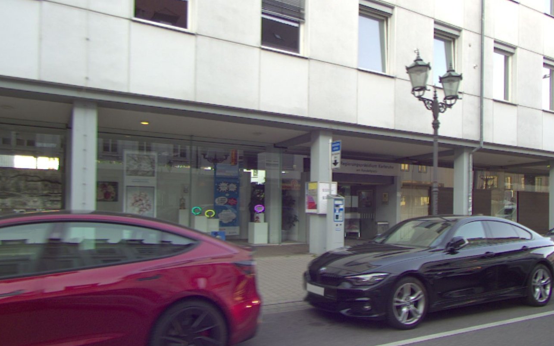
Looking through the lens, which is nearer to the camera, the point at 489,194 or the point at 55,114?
the point at 55,114

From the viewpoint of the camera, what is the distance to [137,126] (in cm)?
1234

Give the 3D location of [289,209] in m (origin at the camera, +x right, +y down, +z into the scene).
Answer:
(0.46, 1.35, 16.07)

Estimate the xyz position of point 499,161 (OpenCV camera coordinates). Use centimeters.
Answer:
(1078, -53, 2032)

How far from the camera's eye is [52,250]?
338 cm

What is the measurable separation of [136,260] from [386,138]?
1174 cm

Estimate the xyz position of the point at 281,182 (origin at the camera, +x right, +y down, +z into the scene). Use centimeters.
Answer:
(19, 34, 1590)

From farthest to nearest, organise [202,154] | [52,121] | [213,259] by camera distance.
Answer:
[202,154], [52,121], [213,259]

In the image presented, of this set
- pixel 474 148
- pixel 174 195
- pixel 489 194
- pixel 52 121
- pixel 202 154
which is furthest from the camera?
pixel 489 194

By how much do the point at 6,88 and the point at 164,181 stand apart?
263 inches

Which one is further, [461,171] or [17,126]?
[461,171]

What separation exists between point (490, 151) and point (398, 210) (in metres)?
4.38

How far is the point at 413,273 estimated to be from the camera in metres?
5.45

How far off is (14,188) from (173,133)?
4532 mm

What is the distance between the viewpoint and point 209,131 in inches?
515

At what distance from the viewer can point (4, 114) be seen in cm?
1099

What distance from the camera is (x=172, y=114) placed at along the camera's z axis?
11.0 m

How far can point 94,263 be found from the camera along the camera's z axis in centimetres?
485

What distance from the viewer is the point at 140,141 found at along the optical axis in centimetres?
1462

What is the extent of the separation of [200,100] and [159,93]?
98 cm

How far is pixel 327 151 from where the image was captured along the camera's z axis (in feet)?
39.1

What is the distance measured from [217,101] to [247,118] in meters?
1.18

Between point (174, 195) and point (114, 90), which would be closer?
point (114, 90)
